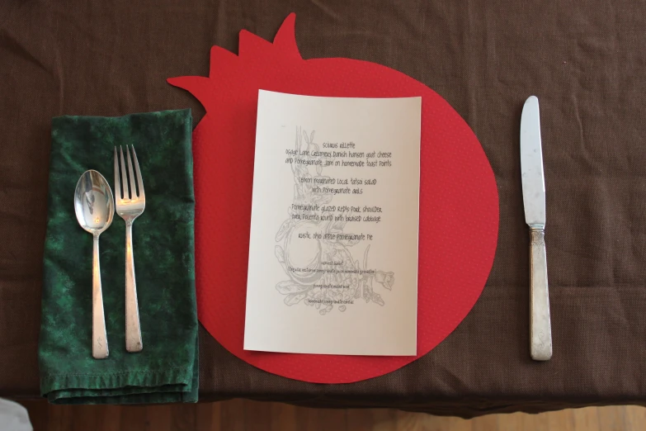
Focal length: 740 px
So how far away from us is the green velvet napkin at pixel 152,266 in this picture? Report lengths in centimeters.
Around 62.3 centimeters

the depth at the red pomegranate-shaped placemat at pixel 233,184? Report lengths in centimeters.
Around 64.9 centimeters

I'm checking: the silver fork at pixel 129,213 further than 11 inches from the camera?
Yes

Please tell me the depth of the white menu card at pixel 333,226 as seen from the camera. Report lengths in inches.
Around 25.1 inches

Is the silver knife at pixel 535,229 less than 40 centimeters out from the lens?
No

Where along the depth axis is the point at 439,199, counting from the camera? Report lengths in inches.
Around 25.3 inches

